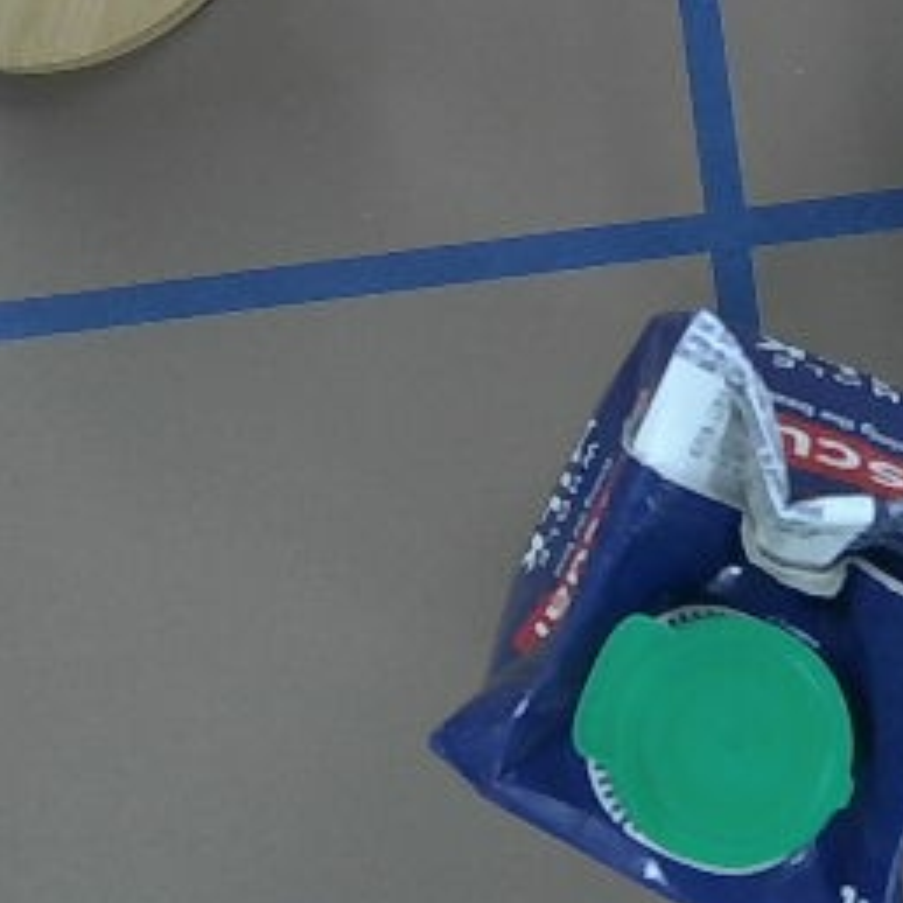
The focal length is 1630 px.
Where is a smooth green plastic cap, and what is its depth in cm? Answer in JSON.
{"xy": [719, 726], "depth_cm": 20.3}
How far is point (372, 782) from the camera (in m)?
0.40
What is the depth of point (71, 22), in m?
0.41
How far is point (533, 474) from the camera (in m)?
0.40
